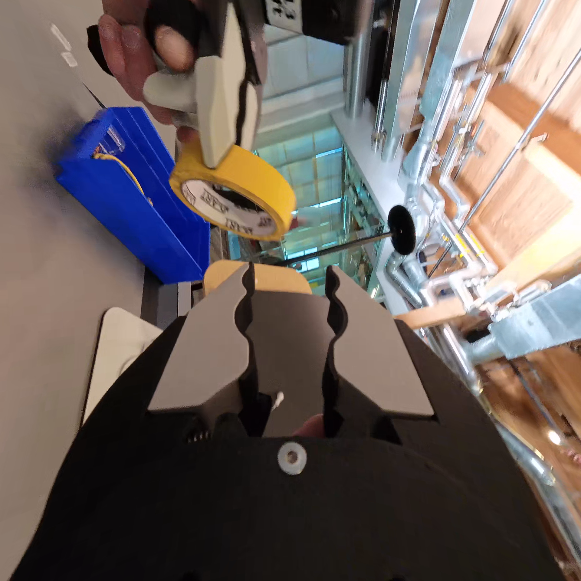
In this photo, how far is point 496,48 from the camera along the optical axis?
7.751 ft

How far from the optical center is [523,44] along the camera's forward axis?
208.5cm

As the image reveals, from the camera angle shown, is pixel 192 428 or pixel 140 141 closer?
pixel 192 428

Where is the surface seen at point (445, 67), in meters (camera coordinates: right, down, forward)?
(1.425, -2.050, 2.239)

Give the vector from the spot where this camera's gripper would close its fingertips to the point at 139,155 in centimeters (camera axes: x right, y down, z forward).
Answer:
(-31.8, -26.9, 36.0)

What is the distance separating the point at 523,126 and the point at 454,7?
1.121 meters

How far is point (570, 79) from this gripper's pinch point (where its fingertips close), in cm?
321.6

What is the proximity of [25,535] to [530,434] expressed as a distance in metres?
4.588

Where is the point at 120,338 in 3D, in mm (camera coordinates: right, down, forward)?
(-270, 77, 388)

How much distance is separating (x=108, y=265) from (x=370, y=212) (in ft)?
16.311

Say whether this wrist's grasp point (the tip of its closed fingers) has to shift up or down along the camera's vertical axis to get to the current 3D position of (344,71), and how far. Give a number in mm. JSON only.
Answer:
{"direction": "up", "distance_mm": 3930}

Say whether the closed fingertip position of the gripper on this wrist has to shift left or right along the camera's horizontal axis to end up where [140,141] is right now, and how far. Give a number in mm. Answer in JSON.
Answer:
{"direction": "left", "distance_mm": 305}

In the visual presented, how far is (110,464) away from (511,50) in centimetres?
377.5

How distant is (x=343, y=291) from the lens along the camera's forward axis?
10.8cm

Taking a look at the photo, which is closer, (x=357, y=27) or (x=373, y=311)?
(x=373, y=311)

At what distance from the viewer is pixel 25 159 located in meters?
0.316

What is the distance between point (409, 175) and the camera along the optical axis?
3.194 metres

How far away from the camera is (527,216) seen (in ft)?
8.205

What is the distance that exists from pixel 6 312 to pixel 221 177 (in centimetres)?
28.5

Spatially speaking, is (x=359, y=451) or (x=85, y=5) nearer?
(x=359, y=451)

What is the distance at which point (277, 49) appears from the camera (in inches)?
156.79

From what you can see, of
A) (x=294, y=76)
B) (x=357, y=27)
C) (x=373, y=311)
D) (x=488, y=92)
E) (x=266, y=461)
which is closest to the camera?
(x=266, y=461)

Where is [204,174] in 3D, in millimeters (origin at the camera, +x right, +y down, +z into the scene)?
(-56, -75, 158)

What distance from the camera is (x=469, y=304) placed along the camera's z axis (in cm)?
240.1

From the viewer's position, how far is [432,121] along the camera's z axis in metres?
2.607

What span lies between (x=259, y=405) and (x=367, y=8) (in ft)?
1.374

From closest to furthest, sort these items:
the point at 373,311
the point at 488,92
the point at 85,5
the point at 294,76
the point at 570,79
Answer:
the point at 373,311 < the point at 85,5 < the point at 570,79 < the point at 488,92 < the point at 294,76
